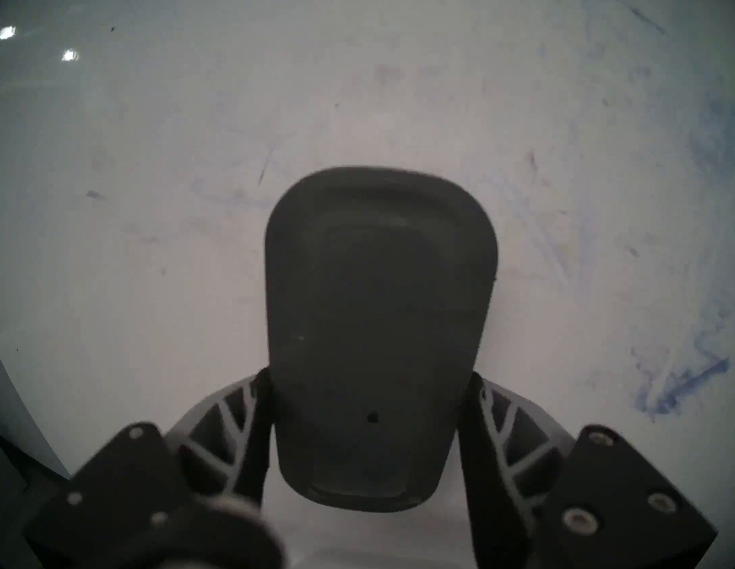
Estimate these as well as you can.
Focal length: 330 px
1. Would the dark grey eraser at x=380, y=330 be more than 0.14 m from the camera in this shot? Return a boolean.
False
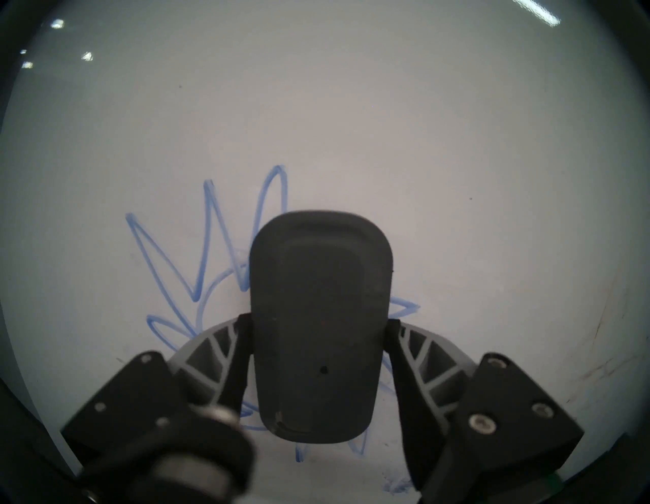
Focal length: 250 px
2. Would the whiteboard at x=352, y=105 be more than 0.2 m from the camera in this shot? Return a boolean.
False
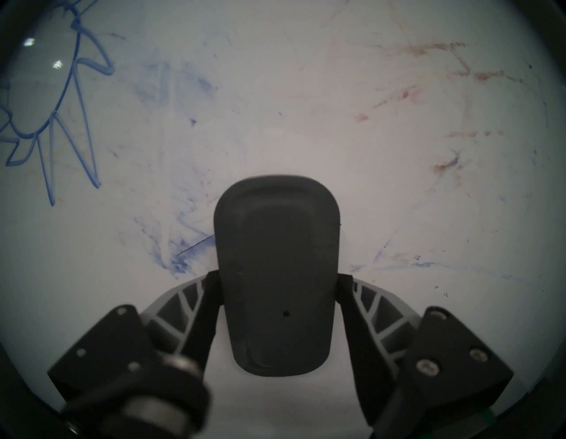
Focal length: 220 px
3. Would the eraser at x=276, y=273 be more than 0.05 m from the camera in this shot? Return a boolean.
True
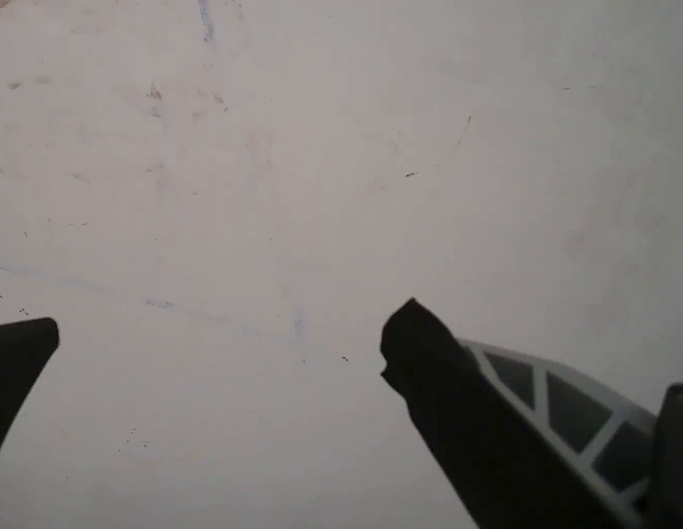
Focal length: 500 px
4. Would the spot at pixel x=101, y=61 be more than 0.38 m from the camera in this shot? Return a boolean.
False
